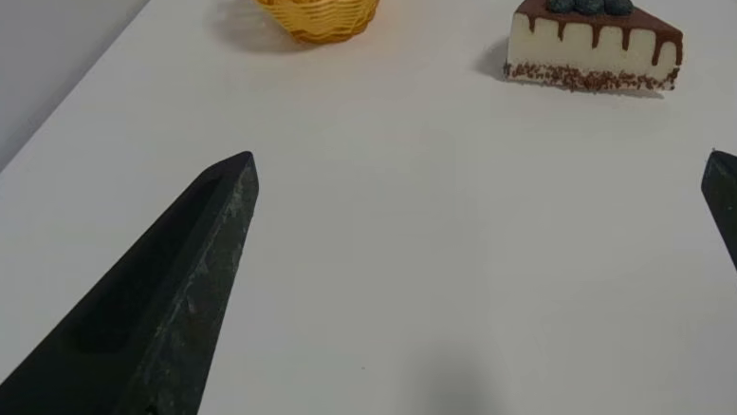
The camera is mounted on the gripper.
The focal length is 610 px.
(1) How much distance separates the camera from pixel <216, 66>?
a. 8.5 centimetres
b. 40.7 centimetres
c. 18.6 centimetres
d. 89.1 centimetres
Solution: b. 40.7 centimetres
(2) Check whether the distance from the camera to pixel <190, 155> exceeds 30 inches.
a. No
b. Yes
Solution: a. No
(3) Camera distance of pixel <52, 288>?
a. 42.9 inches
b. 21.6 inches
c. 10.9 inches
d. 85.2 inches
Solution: c. 10.9 inches
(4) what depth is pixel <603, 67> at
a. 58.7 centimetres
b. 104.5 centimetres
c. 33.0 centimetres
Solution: c. 33.0 centimetres
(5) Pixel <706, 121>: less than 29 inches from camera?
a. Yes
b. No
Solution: a. Yes
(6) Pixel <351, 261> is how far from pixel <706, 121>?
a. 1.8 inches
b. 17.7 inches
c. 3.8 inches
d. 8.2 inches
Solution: d. 8.2 inches
